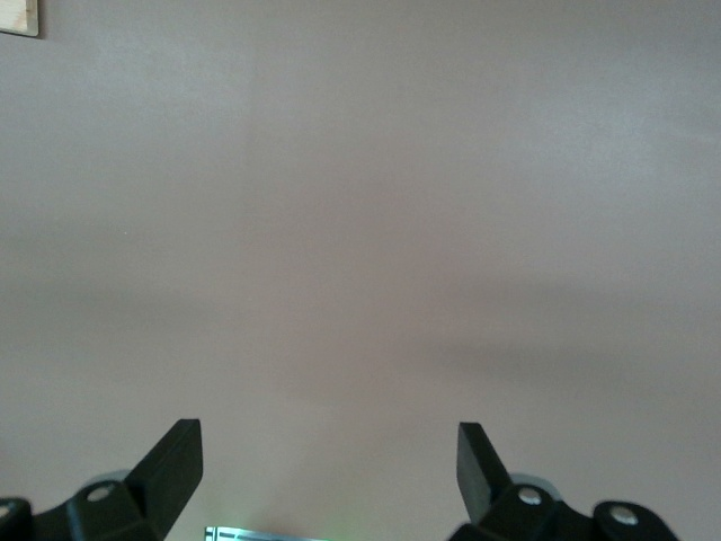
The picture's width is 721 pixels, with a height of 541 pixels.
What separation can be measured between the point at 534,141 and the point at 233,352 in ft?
1.47

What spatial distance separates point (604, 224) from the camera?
517mm

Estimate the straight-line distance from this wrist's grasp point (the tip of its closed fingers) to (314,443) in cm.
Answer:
46.9

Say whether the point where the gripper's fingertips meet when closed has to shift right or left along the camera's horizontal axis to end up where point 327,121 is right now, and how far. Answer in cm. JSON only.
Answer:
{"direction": "left", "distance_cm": 3.0}

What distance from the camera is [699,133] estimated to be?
49.0 cm

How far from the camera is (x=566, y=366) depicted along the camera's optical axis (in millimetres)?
563

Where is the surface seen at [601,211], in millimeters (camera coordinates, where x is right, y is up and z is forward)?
(281, 72, 513)

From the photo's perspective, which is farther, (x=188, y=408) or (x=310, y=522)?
(x=310, y=522)

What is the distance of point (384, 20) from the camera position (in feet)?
1.52

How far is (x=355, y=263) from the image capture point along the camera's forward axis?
0.53 m

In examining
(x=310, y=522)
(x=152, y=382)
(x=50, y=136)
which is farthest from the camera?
(x=310, y=522)

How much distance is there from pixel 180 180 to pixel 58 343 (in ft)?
0.91

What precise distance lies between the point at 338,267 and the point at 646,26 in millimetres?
427

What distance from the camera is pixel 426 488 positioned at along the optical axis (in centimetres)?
61.1

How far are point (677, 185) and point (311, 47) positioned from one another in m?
0.45

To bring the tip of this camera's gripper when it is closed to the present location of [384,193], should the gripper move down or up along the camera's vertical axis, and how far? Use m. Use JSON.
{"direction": "up", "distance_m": 0.152}

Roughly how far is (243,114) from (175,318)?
10.48 inches

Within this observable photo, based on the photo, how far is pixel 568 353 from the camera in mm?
558

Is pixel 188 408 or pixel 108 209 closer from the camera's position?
pixel 108 209

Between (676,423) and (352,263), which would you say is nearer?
(352,263)

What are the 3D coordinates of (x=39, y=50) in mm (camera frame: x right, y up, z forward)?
(-355, 244, 475)

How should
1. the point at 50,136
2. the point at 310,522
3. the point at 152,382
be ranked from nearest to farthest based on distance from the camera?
the point at 50,136 < the point at 152,382 < the point at 310,522

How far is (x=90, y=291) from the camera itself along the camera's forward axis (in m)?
0.54

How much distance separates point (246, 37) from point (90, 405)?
0.51m

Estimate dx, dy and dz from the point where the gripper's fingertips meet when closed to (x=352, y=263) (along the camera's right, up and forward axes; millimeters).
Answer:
(-3, 71, 368)

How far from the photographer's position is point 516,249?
20.68 inches

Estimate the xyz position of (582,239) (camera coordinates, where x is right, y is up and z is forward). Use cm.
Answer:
(26.4, 3.9, 52.1)
